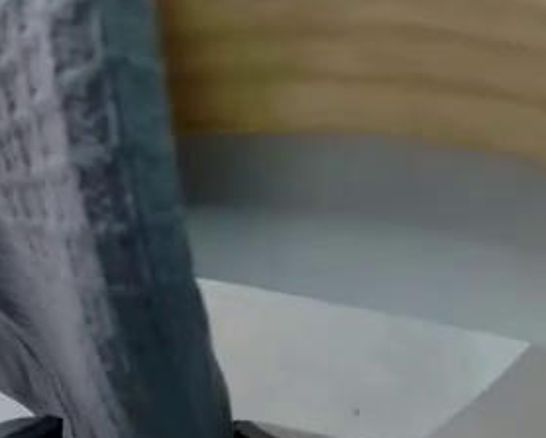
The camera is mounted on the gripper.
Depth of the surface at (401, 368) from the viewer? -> 29 in
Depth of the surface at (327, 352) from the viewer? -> 30 in
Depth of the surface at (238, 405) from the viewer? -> 25 in
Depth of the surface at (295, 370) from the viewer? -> 28 in
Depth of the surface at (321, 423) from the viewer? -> 24 in
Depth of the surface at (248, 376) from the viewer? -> 27 in
